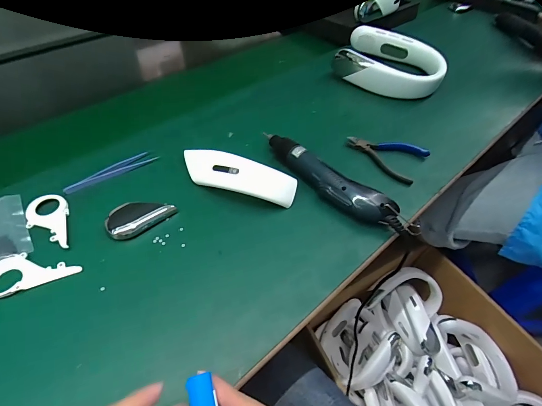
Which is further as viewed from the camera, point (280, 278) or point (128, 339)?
point (280, 278)

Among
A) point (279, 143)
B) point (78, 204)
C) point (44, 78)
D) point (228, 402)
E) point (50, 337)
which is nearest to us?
point (228, 402)

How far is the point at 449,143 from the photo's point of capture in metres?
0.60

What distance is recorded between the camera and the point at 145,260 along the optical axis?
35.8 cm

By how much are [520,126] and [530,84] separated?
279mm

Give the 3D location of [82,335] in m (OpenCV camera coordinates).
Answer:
(-0.185, 0.130, 0.302)

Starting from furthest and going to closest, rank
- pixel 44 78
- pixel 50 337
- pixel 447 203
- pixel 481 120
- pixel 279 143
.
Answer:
pixel 44 78, pixel 447 203, pixel 481 120, pixel 279 143, pixel 50 337

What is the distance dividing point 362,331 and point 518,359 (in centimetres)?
44.2

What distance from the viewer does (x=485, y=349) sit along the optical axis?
91.7 centimetres

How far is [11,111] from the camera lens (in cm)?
122.0

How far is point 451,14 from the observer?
914 millimetres

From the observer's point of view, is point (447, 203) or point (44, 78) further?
point (44, 78)

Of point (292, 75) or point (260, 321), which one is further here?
point (292, 75)

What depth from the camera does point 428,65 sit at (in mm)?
617

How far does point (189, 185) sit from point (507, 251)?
2.536 feet

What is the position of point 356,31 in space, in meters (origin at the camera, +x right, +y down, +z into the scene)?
(0.187, -0.375, 0.672)

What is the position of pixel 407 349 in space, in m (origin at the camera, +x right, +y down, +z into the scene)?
(0.398, 0.427, 0.894)

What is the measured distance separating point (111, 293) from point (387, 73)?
562 millimetres

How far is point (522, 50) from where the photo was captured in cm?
78.5

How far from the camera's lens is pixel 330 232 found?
402mm

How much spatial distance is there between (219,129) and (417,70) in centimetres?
43.7

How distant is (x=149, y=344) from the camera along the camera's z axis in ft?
0.98

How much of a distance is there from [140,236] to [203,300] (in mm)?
119
